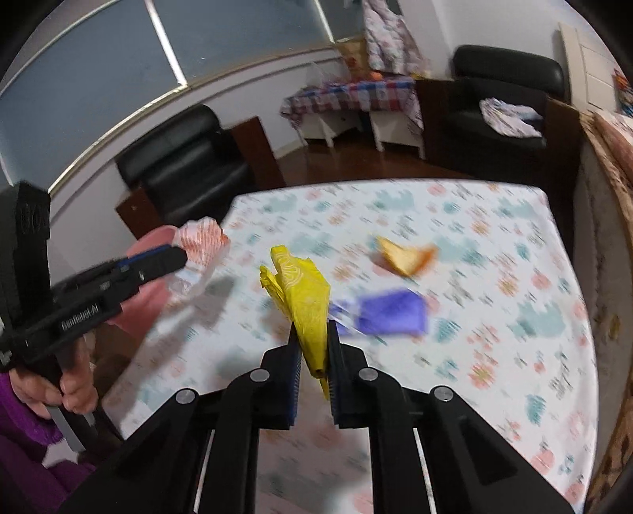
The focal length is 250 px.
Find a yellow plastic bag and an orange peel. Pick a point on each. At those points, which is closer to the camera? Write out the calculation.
Yellow plastic bag: at (304, 292), depth ≈ 12.7 cm
Orange peel: at (403, 257), depth ≈ 22.8 cm
Depths: 12.7 < 22.8
Answer: yellow plastic bag
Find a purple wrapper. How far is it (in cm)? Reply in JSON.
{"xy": [391, 312], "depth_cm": 18.3}
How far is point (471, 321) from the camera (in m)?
0.178
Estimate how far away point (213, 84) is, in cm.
141.7
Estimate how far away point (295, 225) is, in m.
0.340
